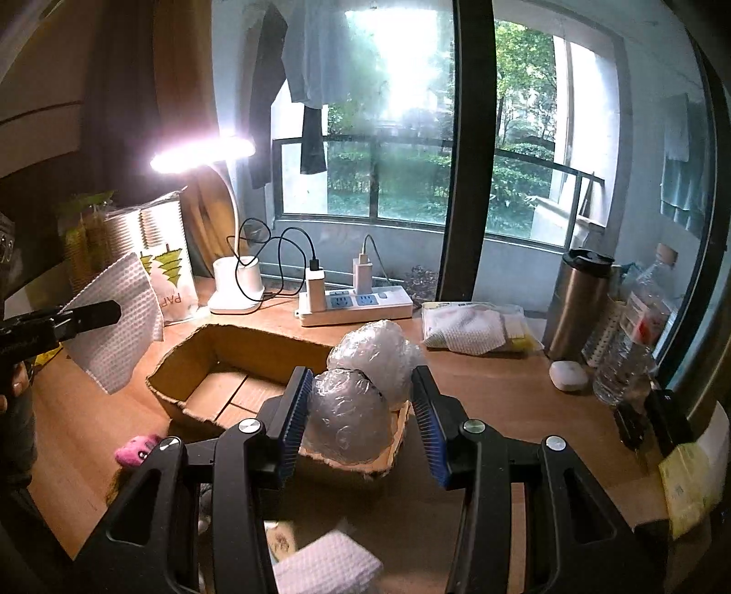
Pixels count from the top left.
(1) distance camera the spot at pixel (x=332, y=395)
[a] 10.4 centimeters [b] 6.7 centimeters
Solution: a
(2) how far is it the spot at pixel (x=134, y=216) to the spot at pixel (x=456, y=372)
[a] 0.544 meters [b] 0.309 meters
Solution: a
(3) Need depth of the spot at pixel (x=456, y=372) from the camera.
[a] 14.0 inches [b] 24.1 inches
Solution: a
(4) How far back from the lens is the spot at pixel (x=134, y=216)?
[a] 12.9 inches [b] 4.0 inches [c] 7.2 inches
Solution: a
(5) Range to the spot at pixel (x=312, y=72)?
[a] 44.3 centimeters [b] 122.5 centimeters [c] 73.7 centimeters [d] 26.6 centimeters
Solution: a
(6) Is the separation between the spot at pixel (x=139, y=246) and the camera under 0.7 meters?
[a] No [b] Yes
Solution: b
